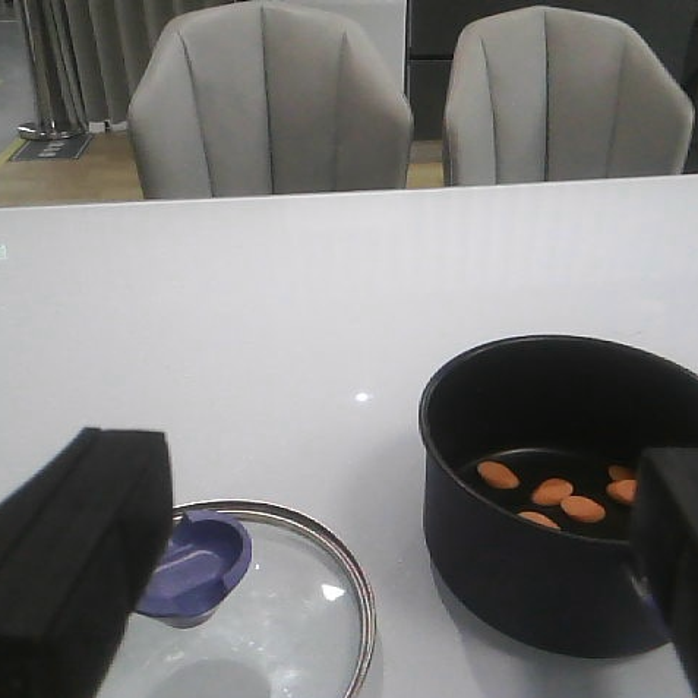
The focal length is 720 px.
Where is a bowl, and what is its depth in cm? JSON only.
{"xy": [568, 408], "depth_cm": 45.8}
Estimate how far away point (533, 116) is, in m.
1.378
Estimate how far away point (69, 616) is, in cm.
7.1
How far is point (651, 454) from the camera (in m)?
0.102
